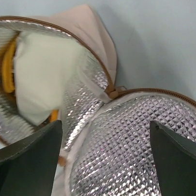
The lateral move that lines the hand up with the bra at pixel (x=44, y=70) is 3.2 in left.
Looking down the gripper's axis, the fingertips are behind the bra at pixel (x=44, y=70) by 4.3 in.
